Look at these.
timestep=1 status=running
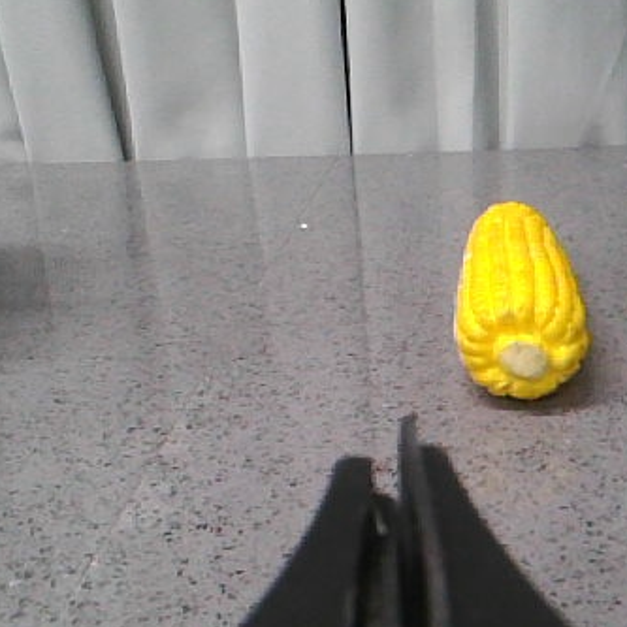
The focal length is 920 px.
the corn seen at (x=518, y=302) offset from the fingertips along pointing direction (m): 0.222
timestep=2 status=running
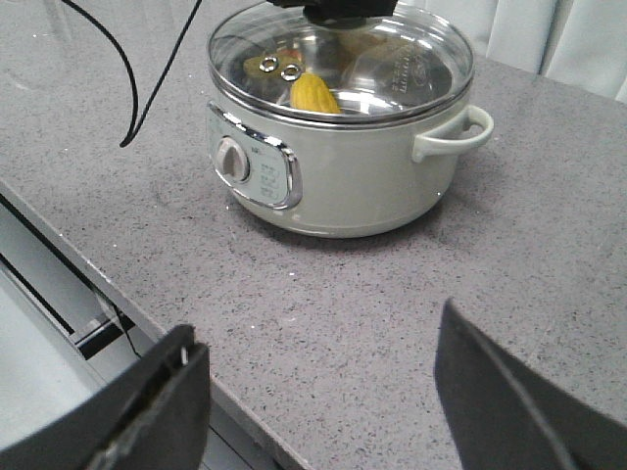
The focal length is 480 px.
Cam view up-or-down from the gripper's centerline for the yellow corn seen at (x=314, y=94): up
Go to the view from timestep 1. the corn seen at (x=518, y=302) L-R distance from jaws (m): 0.048 to the right
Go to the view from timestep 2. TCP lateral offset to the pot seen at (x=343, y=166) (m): 0.021 to the right
